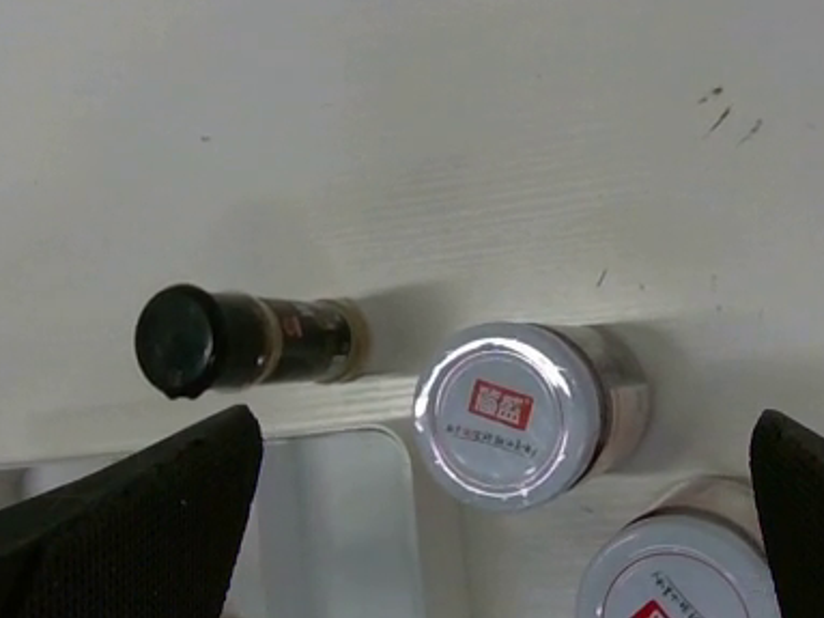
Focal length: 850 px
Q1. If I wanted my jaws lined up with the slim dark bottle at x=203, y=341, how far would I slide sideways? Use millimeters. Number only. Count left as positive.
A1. 112

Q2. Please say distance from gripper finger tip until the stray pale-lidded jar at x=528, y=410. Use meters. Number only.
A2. 0.117

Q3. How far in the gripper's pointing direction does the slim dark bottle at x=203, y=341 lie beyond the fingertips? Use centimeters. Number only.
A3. 10.3

